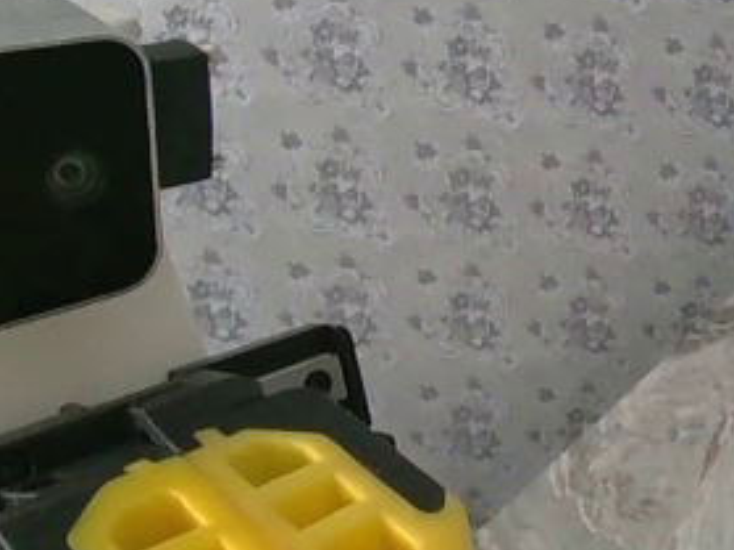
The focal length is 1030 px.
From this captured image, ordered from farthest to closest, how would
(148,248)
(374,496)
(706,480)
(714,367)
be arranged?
(714,367), (706,480), (148,248), (374,496)

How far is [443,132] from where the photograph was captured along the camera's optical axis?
68.5 cm

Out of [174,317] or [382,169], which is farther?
[382,169]

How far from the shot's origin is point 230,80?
665mm

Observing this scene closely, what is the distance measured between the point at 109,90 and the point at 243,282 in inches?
21.59

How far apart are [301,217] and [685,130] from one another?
0.271 metres

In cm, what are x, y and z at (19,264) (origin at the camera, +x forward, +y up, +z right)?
(15.8, 0.2, -4.9)

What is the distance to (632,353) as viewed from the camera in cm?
74.1

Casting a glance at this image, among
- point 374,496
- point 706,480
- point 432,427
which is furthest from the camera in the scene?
point 432,427

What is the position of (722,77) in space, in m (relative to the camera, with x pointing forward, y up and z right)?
(0.690, 0.139, 0.247)

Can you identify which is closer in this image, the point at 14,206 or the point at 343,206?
the point at 14,206

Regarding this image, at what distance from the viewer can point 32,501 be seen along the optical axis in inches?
5.85

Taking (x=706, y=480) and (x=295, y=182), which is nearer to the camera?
(x=706, y=480)

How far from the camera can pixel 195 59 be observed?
0.171m

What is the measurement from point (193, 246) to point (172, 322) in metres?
0.520

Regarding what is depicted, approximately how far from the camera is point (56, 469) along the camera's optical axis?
16.1cm

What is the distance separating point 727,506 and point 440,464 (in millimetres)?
262

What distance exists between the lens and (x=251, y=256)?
698 millimetres

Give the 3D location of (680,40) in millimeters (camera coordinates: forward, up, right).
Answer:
(681, 161, 214)

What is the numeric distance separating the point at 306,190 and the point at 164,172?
1.690ft

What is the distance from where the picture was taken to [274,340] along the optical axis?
0.201 m

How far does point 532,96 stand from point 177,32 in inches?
8.95

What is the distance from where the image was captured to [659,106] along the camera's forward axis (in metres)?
0.692
